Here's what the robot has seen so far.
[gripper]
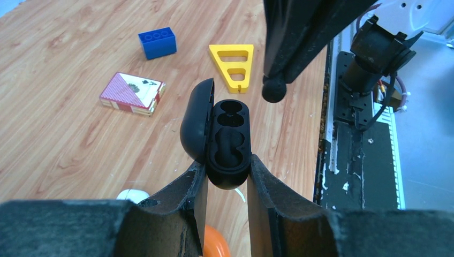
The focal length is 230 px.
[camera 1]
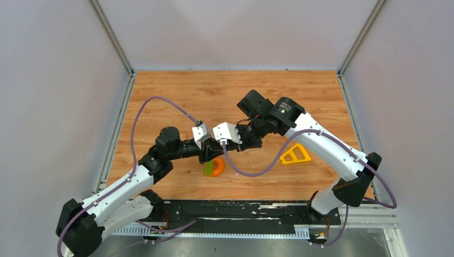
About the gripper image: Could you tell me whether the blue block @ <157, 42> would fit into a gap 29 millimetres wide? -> No
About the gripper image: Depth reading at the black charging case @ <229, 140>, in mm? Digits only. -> 124
